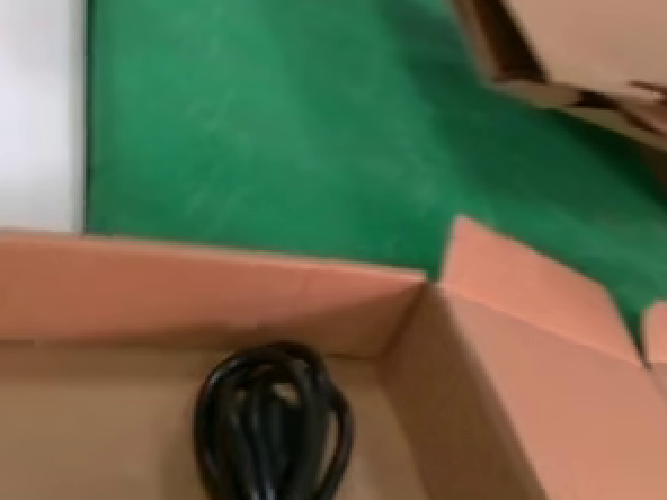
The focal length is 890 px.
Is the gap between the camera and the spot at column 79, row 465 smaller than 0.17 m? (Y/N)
N.
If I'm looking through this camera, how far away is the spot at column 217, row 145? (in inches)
About 18.6 in.
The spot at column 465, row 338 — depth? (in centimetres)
About 34.9 cm.
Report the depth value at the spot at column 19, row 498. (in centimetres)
About 28.3 cm.
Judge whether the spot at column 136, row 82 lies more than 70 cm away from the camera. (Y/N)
N.
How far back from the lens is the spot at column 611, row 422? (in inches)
About 15.2 in.
